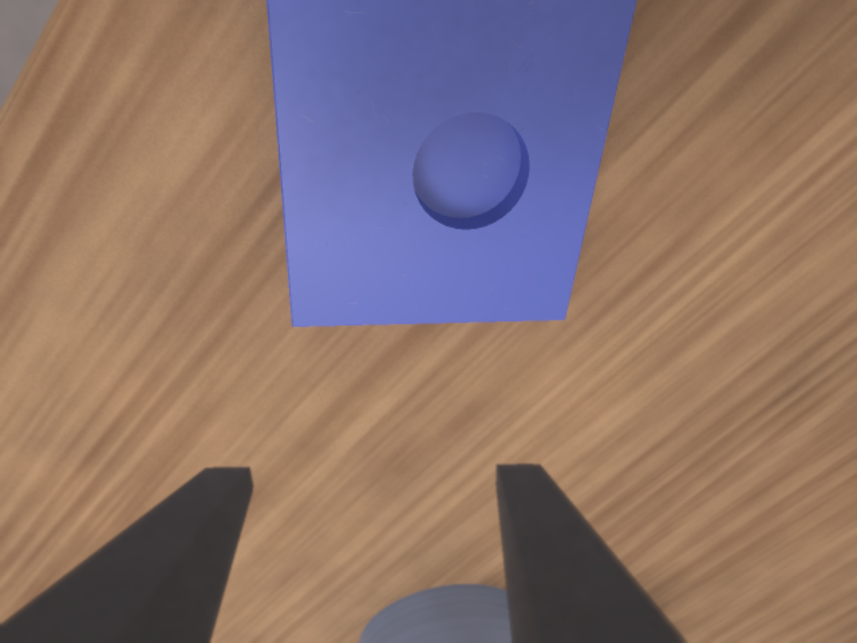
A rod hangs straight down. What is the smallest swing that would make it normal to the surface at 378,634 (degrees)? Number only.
87

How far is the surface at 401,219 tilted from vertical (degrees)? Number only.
90

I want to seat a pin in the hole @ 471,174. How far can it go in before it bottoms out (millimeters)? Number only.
8

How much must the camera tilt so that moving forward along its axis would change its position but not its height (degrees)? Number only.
56

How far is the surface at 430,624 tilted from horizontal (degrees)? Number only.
88

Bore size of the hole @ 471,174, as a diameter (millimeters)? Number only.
31

